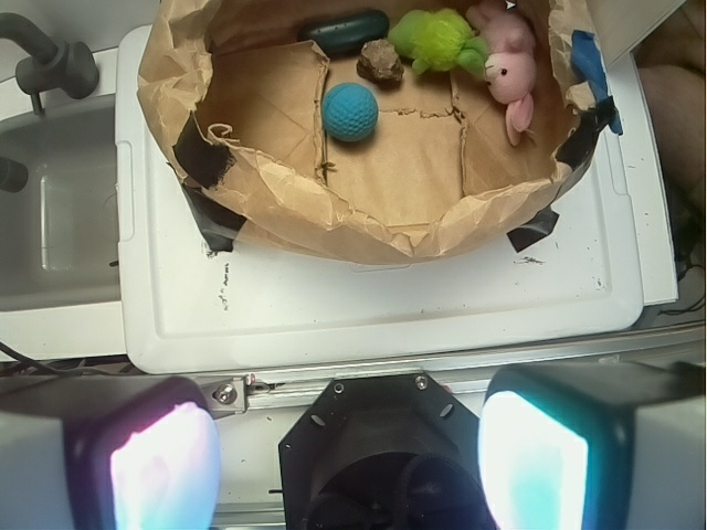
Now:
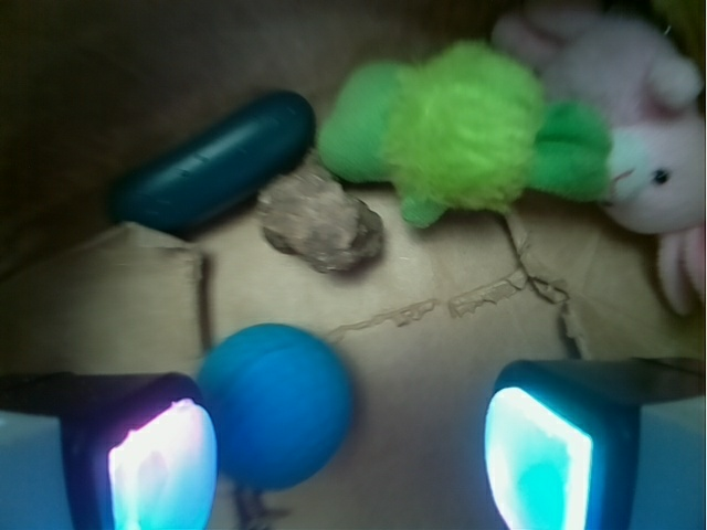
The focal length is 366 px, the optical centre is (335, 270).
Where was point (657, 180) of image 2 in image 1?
[503, 72]
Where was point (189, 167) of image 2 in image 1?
[338, 27]
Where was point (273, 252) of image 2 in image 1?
[357, 75]
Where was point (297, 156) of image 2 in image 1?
[379, 38]
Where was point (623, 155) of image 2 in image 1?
[491, 60]
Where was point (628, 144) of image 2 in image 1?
[494, 57]
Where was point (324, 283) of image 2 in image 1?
[375, 90]
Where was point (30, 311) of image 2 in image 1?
[242, 70]
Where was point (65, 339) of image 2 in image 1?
[257, 85]
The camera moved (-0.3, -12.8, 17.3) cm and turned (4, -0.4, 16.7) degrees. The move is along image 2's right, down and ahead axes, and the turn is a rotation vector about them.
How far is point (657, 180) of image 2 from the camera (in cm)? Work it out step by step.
Same point in image 1: (503, 72)
Lens distortion: too large to triangulate
Estimated depth ≈ 8.4 cm
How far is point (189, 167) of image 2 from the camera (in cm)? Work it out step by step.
Same point in image 1: (338, 27)
Lens distortion: too large to triangulate
Estimated depth ≈ 10.6 cm
